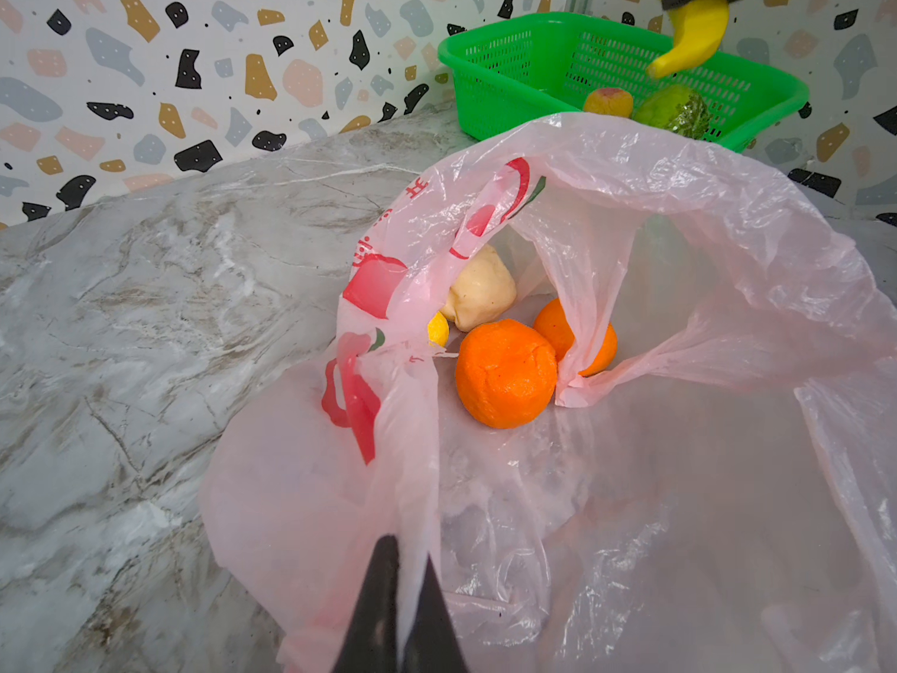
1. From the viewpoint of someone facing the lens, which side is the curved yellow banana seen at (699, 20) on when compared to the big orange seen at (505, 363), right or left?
Left
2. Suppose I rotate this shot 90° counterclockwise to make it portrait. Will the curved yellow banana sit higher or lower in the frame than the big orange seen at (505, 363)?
Higher
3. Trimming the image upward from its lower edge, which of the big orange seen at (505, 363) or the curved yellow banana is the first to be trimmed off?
The big orange
